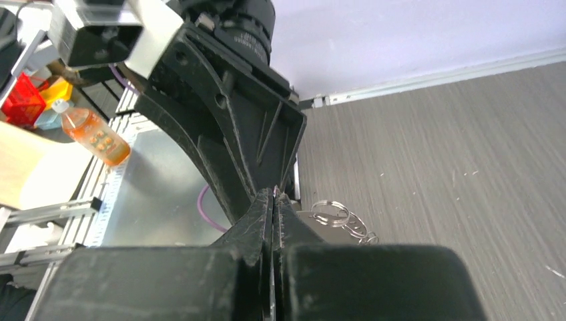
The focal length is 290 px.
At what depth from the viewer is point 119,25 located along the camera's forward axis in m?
0.166

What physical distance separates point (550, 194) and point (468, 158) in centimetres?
13.2

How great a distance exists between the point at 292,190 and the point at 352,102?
10.79 inches

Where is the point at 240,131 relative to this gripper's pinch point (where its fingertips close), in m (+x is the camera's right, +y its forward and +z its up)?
(-0.021, 0.028, 0.038)

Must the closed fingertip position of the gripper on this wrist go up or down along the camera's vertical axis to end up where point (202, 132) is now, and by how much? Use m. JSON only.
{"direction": "up", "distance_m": 0.041}

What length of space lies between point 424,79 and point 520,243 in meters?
0.417

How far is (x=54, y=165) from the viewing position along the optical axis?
1381mm

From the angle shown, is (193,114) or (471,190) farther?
(471,190)

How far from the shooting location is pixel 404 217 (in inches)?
20.57

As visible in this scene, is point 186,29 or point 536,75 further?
point 536,75

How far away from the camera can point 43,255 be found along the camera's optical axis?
2.118 ft

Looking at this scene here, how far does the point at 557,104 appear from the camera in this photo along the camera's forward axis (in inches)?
22.54

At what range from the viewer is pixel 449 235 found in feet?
1.600

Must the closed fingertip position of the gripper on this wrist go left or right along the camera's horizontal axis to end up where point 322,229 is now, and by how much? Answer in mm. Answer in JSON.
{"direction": "right", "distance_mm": 81}

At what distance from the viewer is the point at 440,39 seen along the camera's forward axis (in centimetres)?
67.5

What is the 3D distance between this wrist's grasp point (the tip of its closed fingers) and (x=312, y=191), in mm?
457

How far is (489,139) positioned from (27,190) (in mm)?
1754

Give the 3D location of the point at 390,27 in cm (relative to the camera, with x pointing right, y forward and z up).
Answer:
(25.3, 65.1, 31.1)

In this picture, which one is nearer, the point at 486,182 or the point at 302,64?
the point at 486,182

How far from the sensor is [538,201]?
1.583ft

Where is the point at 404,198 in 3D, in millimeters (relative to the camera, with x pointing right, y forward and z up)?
(236, 542, -64)

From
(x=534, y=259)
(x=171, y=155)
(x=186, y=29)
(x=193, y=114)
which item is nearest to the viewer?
(x=186, y=29)

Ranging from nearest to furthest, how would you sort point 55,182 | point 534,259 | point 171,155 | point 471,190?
point 534,259
point 471,190
point 171,155
point 55,182

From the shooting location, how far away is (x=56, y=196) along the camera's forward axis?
1215 millimetres

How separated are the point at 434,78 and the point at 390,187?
333 millimetres

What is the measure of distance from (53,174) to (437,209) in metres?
1.559

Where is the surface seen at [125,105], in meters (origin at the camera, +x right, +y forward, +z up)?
(-0.505, 0.938, 0.190)
